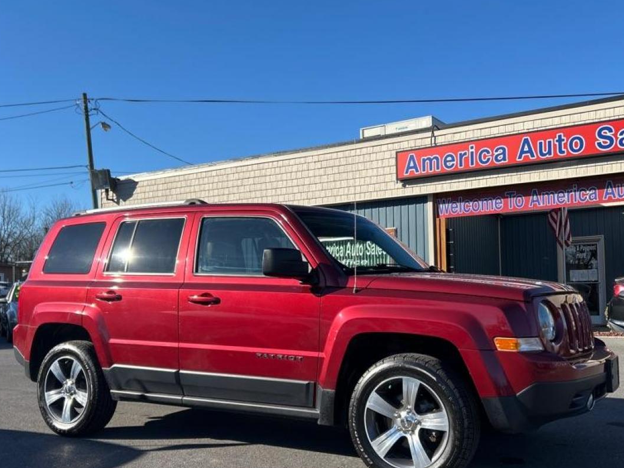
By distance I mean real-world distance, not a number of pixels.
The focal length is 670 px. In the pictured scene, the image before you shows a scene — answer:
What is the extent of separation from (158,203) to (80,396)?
67.5 inches

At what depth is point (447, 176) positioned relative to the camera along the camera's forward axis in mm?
15175

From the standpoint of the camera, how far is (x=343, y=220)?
17.5 feet

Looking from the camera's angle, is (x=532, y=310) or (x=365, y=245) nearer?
(x=532, y=310)

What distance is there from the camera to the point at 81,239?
230 inches

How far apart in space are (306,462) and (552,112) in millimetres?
11173

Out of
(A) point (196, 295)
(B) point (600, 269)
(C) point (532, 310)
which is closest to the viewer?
(C) point (532, 310)

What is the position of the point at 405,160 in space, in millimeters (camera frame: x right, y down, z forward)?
(2183, -1714, 15643)

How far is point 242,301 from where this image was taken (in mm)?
4650

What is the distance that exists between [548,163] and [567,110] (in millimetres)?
1106

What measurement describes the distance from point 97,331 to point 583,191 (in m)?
11.1

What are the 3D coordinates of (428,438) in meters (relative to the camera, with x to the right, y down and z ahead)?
(0.72, 1.26, 4.03)

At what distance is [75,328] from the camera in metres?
5.79

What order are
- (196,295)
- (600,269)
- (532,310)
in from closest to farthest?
(532,310), (196,295), (600,269)

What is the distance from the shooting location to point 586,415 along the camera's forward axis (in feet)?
19.0

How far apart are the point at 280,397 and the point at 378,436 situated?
0.74 metres

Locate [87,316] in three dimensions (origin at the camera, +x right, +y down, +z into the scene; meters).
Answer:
(-1.81, 0.67, 5.42)

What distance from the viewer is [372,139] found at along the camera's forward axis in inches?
645

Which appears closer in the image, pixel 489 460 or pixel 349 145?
pixel 489 460

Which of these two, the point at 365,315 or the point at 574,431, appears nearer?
the point at 365,315

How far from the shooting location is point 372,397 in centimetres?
413

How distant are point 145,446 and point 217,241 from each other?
1696 mm

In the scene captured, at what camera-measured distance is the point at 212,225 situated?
16.8ft
